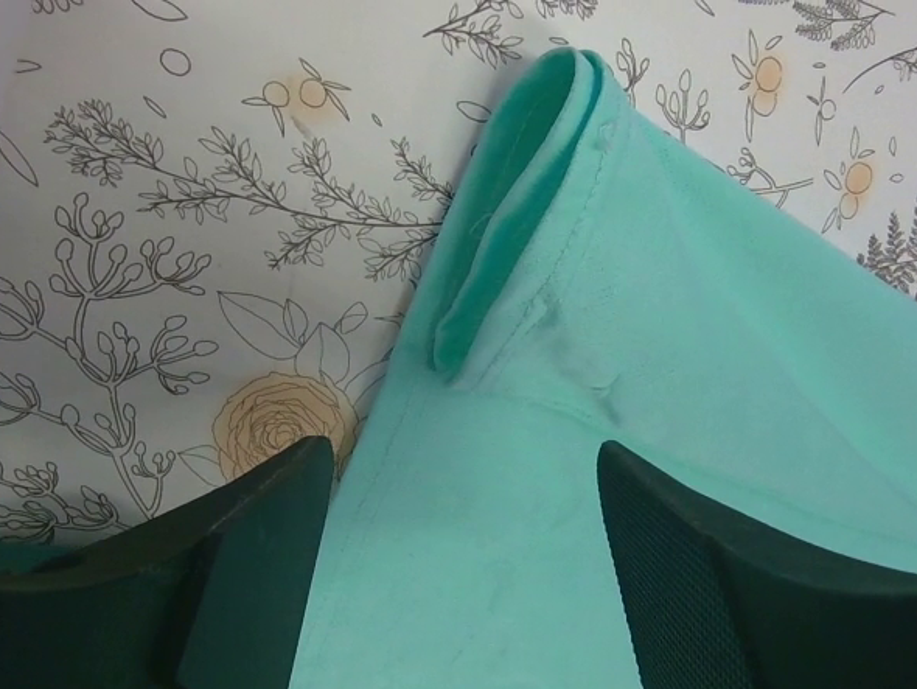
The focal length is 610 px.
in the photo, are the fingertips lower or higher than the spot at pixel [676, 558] higher
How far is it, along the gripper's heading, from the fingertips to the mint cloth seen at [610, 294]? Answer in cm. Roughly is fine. 6
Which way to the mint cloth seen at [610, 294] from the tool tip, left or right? right
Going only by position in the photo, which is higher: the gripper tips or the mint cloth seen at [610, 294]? the mint cloth seen at [610, 294]
